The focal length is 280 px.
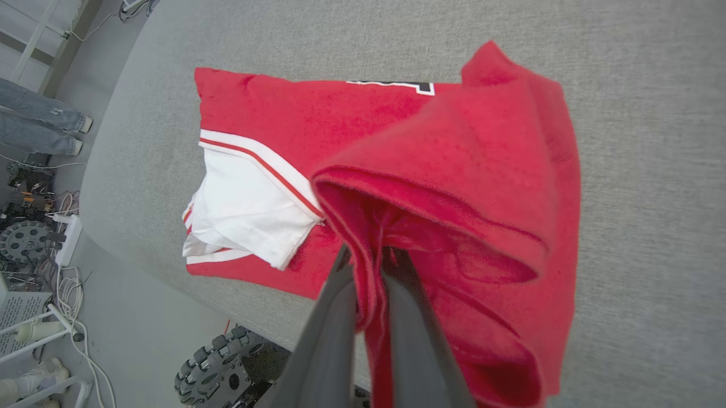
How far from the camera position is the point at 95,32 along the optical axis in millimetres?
1989

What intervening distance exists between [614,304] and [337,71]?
0.235 meters

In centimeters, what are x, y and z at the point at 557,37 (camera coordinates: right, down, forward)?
(11.9, -10.0, 16.4)

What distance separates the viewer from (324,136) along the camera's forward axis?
0.207 meters

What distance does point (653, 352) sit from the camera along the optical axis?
0.405 ft

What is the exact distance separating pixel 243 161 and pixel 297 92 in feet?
0.242

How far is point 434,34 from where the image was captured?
199 mm

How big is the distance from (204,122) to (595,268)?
1.008 feet

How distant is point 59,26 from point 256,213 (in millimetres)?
2961

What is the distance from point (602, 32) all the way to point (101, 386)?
209.7cm

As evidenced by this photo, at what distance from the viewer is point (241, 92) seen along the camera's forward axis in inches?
9.40

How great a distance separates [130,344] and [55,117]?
1437mm

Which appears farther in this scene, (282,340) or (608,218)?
(282,340)

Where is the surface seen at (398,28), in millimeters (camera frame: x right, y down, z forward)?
(28, -135, 213)

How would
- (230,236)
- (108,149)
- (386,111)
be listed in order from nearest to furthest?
(386,111), (230,236), (108,149)

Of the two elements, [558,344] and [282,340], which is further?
[282,340]

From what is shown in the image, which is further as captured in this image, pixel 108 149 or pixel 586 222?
pixel 108 149

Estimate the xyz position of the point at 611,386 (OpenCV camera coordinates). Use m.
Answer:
(0.122, 0.090, 0.129)

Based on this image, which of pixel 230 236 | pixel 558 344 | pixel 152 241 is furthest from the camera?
pixel 152 241

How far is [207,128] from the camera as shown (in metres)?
0.254

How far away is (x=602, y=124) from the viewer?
14.6cm

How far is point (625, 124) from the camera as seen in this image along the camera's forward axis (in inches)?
5.58

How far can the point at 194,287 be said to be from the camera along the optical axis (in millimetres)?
282
